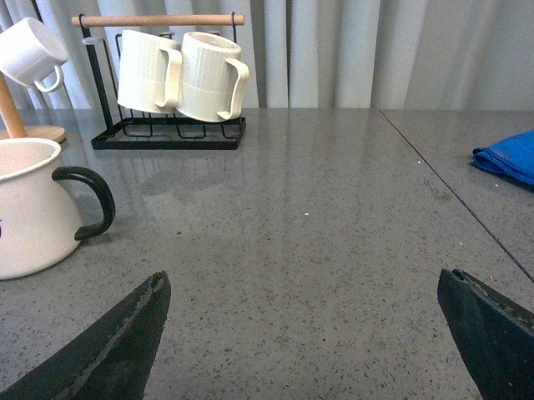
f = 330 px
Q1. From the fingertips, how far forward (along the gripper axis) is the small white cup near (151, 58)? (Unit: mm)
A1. 388mm.

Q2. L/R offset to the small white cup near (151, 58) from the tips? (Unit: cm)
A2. 15.9cm to the left.

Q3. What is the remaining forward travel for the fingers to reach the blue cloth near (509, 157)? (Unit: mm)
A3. 297mm.

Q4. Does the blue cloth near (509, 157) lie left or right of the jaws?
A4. Right.

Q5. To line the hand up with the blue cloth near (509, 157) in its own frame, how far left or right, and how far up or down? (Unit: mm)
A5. 283mm to the right and 81mm down.

